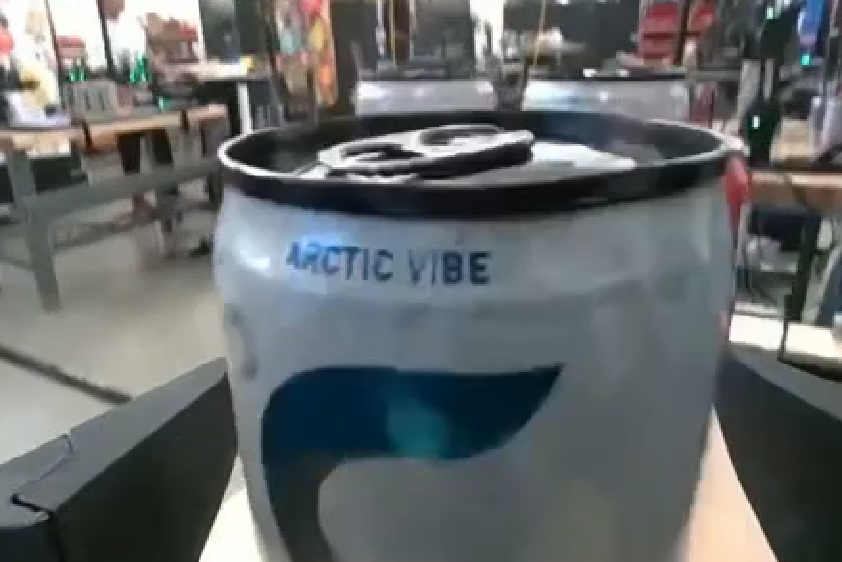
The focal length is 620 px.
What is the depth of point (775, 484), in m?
0.088
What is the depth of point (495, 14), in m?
5.233
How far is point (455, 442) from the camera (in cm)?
6.8
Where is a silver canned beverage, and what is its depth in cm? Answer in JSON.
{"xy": [474, 256], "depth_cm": 6.3}
